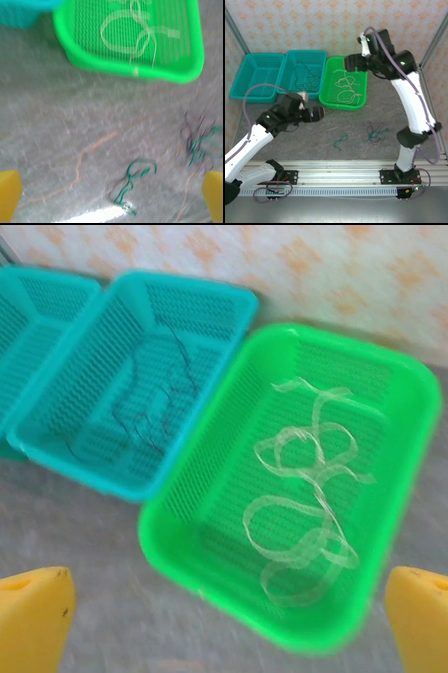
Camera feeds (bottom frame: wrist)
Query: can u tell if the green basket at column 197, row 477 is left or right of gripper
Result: left
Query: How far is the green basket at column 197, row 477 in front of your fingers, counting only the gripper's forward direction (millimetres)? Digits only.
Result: 357
